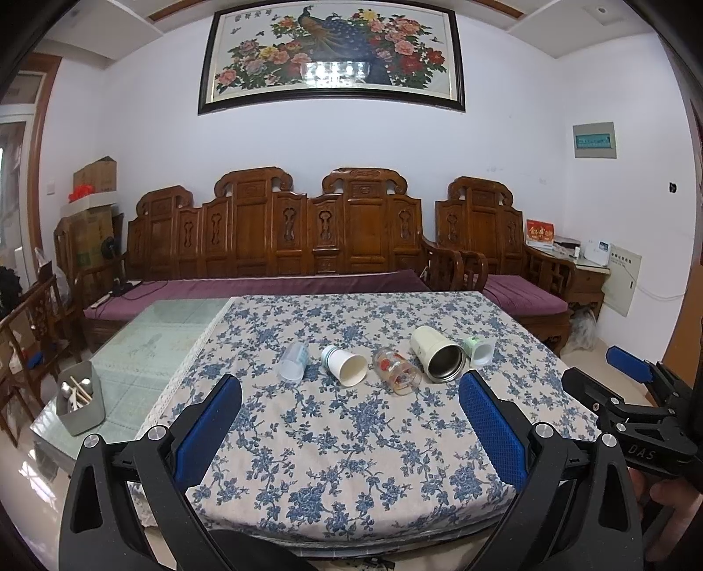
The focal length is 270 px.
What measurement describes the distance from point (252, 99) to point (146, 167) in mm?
934

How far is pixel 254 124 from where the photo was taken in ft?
4.580

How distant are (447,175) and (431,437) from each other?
1657 mm

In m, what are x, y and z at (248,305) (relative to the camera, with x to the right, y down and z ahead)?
(-0.357, 0.025, 0.898)

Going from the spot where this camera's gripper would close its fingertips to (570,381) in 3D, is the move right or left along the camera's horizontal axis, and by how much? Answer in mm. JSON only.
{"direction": "right", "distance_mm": 151}

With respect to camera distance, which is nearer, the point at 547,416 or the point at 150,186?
the point at 547,416

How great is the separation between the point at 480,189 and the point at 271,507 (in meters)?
1.926

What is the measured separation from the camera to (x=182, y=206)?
4.921 ft

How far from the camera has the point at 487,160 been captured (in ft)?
5.058

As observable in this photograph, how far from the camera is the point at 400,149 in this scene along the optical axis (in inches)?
59.66

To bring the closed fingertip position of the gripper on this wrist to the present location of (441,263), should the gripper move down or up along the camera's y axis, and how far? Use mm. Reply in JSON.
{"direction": "up", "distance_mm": 210}

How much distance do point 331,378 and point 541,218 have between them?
2061 millimetres

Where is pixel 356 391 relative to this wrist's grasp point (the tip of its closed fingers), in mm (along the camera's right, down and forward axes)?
(11, 150, 386)

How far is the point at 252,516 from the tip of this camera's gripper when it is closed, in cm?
31.5

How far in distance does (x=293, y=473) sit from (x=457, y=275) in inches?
39.37

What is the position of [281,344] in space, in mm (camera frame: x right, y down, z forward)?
(-180, 118, 678)

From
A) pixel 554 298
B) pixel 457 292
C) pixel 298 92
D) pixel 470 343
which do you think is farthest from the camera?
pixel 298 92

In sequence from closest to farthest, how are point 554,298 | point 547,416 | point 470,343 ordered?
1. point 547,416
2. point 470,343
3. point 554,298

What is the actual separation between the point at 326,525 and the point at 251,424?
0.755 feet

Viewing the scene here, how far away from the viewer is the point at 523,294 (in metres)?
1.255

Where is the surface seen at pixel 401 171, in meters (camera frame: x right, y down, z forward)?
(0.318, -0.811, 1.565)

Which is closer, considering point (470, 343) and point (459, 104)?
point (470, 343)

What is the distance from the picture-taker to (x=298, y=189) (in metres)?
1.572

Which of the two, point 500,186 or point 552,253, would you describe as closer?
point 552,253

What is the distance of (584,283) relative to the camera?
1.199m

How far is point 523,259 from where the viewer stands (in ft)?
5.351

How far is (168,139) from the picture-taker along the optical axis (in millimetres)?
1342
